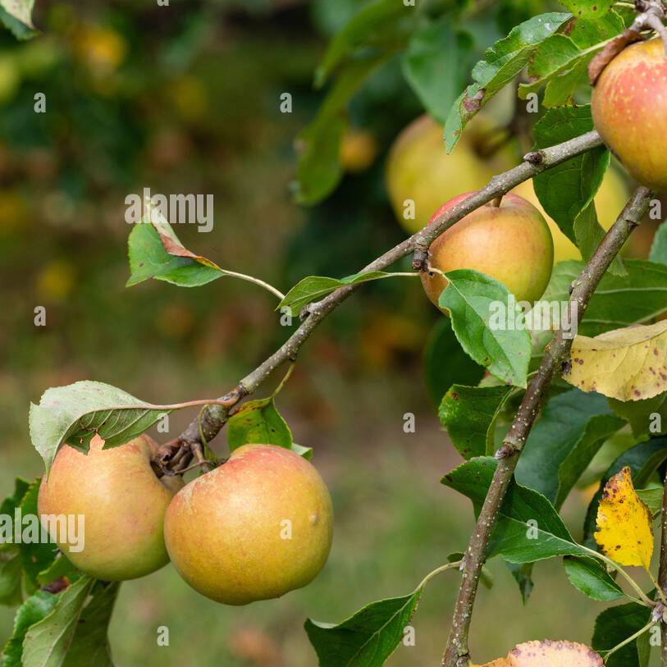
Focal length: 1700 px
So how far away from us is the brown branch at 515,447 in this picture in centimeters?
Around 72.9 cm
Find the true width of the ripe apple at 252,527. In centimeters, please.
Around 7.6 cm
